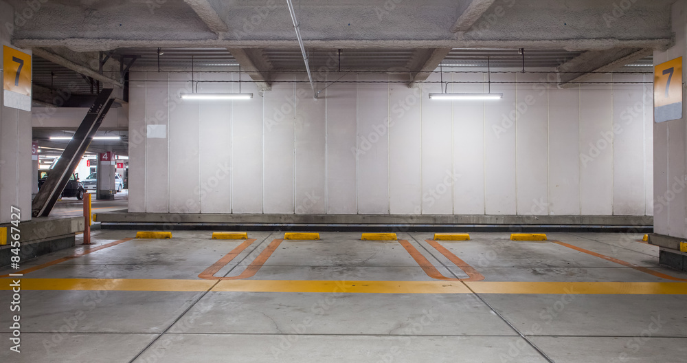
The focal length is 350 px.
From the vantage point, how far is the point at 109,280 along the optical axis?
511 cm

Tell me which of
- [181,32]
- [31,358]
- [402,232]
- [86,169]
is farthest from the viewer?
[86,169]

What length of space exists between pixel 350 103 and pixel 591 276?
24.6 feet

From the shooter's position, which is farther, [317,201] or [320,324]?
[317,201]

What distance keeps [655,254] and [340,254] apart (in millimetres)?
6600

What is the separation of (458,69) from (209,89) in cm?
776

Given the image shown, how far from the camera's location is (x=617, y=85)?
35.0 ft

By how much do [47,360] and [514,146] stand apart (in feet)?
37.0

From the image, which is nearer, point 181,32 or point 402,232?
point 181,32

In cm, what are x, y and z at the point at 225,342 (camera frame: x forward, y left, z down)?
(315, 107, 146)

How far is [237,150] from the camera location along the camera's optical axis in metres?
10.8

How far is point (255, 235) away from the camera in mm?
9734

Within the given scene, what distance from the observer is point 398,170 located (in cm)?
1065

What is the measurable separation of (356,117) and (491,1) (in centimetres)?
583

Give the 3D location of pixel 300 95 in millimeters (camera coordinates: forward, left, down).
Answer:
(10742, 1332, -2674)

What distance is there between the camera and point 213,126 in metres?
10.8

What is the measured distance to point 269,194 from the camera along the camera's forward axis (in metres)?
10.7

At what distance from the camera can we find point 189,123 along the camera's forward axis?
10.8m

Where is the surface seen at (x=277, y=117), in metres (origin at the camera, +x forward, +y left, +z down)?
(10.72, 2.05, -1.99)

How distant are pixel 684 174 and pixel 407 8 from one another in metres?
5.68

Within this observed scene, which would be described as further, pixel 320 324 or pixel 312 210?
pixel 312 210

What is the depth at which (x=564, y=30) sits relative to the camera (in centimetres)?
627

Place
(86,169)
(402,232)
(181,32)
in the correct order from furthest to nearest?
(86,169), (402,232), (181,32)
